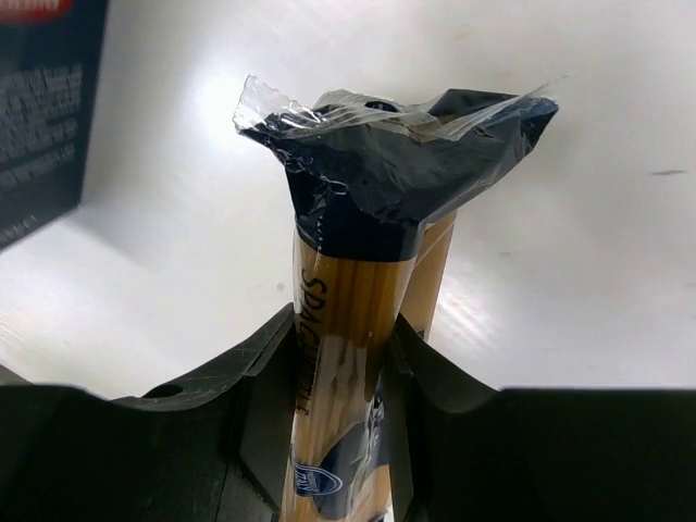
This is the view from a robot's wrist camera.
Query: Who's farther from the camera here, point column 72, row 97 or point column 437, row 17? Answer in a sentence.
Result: I'd go with point column 72, row 97.
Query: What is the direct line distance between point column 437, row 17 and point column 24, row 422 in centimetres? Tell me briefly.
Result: Around 14.9 cm, point to point.
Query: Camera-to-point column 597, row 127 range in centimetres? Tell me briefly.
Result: 14.6 cm, roughly.
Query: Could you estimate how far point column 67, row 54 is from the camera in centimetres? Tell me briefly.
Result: Looks like 14.8 cm.
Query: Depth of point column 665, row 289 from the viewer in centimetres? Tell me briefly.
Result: Looks like 17.0 cm.
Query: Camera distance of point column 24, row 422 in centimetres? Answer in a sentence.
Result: It's about 3.2 cm away.
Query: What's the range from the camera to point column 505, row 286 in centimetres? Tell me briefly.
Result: Maybe 18.2 cm.
